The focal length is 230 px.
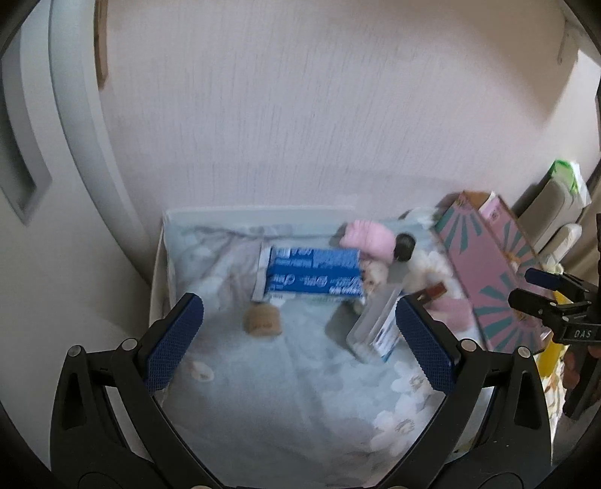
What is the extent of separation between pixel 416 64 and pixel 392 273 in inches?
11.61

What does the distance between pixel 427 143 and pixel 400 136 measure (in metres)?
0.048

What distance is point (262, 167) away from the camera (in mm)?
248

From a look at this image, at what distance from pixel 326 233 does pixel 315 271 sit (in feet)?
0.294

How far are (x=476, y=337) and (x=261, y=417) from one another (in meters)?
0.355

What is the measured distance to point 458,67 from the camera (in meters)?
0.165

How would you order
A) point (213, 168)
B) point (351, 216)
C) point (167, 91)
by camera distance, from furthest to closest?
point (351, 216)
point (213, 168)
point (167, 91)

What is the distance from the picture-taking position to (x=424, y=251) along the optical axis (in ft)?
1.253

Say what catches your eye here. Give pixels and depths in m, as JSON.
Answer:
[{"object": "blue packet", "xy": [314, 277], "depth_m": 0.276}, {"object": "pale blue floral cloth", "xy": [263, 395], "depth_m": 0.209}]

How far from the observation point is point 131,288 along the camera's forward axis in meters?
0.243

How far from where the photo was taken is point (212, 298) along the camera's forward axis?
0.263 metres

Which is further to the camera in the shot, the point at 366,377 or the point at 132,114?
the point at 366,377

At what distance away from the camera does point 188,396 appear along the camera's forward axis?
18.8 cm

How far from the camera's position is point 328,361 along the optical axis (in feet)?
0.808

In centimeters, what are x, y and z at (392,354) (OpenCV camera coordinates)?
(12.3, 15.6, 26.2)

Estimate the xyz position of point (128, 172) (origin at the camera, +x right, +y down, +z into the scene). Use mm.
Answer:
(-192, -72, 200)

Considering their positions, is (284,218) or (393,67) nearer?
(393,67)

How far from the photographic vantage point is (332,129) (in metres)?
0.227
